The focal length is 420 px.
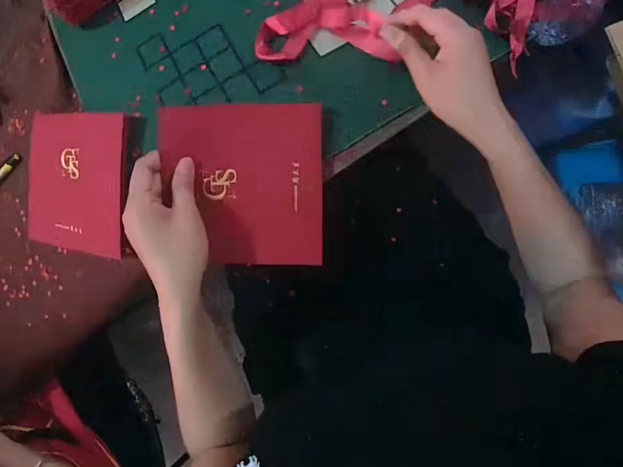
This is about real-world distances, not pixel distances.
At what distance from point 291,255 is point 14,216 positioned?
0.332 m

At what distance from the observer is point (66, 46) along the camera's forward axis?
371 mm

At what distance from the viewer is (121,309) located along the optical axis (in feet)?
1.369

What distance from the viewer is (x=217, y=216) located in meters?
0.363

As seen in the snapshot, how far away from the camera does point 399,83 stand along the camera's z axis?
361 mm

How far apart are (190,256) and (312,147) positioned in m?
0.137

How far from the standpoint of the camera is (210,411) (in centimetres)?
35.6

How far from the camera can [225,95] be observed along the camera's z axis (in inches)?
14.32

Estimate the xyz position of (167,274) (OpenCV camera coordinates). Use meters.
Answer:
(-0.114, 0.035, 0.319)

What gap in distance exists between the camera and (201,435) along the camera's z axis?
0.356 meters

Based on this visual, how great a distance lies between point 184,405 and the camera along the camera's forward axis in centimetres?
36.3

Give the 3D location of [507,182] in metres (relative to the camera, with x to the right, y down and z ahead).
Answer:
(0.167, -0.039, 0.326)

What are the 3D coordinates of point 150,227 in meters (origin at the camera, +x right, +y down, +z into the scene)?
(-0.125, -0.002, 0.308)

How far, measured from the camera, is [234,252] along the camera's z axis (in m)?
0.371
